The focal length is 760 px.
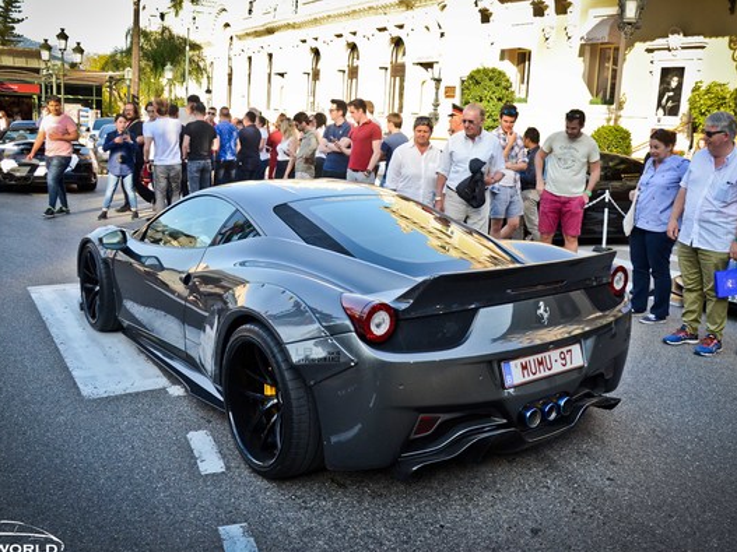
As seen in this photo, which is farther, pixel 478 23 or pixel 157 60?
pixel 157 60

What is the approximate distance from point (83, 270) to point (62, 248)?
413 cm

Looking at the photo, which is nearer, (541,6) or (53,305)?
(53,305)

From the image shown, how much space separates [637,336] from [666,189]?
139 centimetres

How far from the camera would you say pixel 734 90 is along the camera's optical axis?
1753 cm

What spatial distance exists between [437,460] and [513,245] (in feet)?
5.77

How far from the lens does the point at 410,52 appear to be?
116 feet

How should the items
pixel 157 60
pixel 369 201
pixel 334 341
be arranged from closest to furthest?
pixel 334 341
pixel 369 201
pixel 157 60

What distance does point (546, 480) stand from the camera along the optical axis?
139 inches

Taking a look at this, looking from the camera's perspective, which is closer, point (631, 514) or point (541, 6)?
point (631, 514)

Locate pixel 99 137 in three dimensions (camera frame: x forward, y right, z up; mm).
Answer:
(26807, -9456, 4880)

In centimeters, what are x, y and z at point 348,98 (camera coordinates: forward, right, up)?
(4310, -111, 1015)

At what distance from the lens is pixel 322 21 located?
43.5m

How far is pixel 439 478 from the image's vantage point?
3512mm

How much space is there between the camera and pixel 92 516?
3.12 m

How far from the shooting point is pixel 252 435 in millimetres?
3613

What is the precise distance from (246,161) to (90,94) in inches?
2109

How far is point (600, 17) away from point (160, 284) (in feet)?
70.3

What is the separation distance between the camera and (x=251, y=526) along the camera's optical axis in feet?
10.1

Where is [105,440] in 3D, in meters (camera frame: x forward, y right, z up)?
(3.86, -1.33, -0.83)

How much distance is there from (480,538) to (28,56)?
73.0 meters

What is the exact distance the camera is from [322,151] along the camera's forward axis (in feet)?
37.9

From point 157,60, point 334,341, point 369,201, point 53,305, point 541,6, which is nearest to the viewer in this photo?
point 334,341
